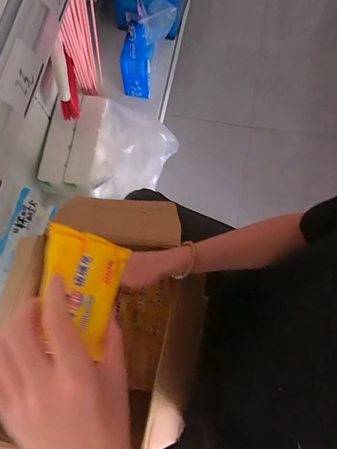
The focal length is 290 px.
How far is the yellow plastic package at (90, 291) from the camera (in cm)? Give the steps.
Endpoints: (124, 247), (91, 359)
True size ≈ 10.5 cm
Apparent size = √((124 − 91)² + (359 − 247)²) = 117 px
Distance = focal length × true size / apparent size = 290 × 10.5 / 117 = 26.0 cm
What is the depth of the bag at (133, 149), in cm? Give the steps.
Endpoints: (116, 103), (95, 197)
True size ≈ 33.7 cm
Apparent size = √((116 − 95)² + (197 − 103)²) = 96 px
Distance = focal length × true size / apparent size = 290 × 33.7 / 96 = 101.8 cm
